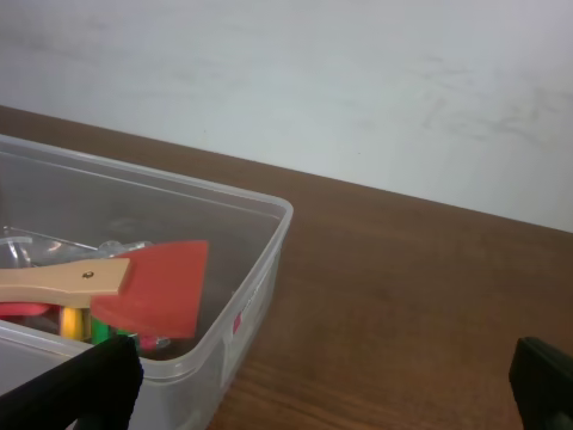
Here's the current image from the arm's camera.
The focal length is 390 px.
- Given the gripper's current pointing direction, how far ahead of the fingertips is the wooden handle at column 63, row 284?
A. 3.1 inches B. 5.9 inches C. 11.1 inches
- B
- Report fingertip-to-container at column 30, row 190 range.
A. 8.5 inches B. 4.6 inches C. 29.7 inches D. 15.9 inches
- D
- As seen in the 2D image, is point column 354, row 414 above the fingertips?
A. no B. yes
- A
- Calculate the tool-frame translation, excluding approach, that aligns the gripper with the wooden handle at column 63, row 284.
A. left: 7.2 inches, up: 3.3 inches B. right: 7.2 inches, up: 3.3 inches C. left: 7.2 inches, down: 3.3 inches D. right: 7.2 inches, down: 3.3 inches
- C
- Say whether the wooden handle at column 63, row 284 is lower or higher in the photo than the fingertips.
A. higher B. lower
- A
